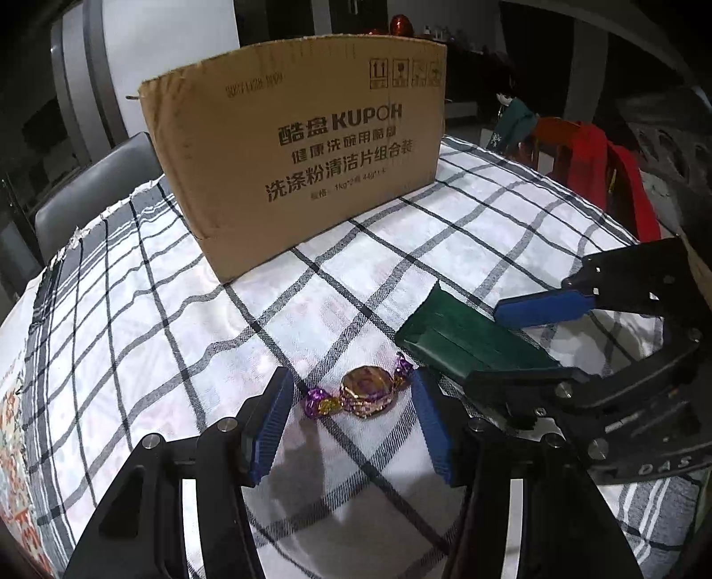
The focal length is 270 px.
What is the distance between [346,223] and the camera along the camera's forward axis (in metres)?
0.22

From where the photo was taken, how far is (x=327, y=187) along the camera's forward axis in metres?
0.18

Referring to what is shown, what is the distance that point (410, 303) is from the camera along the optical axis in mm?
165

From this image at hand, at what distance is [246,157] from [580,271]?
0.650 feet

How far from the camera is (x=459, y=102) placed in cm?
234.4

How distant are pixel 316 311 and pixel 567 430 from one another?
144 millimetres

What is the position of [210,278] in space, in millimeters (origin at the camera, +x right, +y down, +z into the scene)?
(-111, -19, 192)

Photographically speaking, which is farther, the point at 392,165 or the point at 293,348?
the point at 392,165

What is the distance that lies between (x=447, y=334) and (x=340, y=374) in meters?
0.06

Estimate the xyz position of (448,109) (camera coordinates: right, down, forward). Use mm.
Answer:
(1048, -2124, 2322)

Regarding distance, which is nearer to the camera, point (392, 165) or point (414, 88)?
point (414, 88)

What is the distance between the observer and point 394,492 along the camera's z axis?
0.10 m

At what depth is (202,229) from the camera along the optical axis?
14.4 centimetres

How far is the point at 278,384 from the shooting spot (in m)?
0.11

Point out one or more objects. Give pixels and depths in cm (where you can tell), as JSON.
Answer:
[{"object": "red chair", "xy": [592, 156]}, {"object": "brown cardboard box", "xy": [303, 147], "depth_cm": 15.1}, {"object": "grey chair", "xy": [94, 187]}]

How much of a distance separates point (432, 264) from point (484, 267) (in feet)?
0.13

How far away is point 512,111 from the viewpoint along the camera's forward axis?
377 millimetres

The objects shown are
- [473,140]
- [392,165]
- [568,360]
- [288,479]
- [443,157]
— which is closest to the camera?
[288,479]
